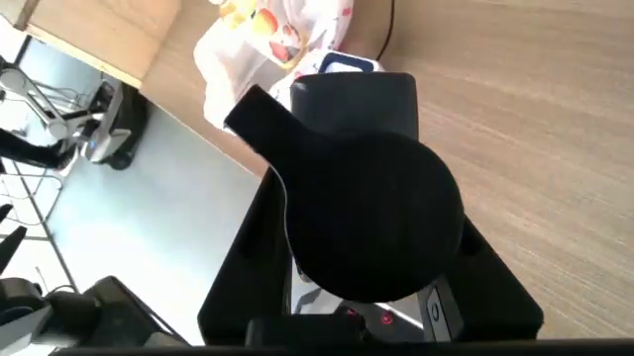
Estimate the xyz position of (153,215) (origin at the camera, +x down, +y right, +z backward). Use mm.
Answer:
(232, -963, -1881)

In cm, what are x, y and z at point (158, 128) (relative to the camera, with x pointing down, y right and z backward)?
(-31.3, -104.1, -211.3)

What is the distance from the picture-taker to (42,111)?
184.5cm

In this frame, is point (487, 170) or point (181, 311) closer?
point (487, 170)

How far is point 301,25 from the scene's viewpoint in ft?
1.820

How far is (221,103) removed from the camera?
549mm

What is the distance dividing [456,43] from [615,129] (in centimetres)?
20.2

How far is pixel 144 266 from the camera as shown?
179.7cm

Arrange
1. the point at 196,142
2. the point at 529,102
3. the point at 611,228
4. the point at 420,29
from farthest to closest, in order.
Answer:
1. the point at 196,142
2. the point at 420,29
3. the point at 529,102
4. the point at 611,228

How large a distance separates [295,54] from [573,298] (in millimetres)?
491

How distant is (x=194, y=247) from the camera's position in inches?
64.25

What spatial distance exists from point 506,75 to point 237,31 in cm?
37.6

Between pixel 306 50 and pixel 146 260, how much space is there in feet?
5.621

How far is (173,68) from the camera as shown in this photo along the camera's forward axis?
79.5 cm

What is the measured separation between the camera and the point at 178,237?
1715 mm

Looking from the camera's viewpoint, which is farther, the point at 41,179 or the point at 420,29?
the point at 41,179

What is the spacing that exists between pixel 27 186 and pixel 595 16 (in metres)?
3.779

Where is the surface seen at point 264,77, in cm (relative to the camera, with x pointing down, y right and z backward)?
(-18.1, -9.7, -59.5)

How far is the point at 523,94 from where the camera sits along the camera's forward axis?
0.365m

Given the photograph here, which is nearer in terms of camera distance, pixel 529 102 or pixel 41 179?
pixel 529 102

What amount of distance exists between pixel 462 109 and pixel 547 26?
12.8 cm

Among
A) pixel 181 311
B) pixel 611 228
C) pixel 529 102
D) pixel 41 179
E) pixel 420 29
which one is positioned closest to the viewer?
pixel 611 228

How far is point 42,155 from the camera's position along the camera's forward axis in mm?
2502
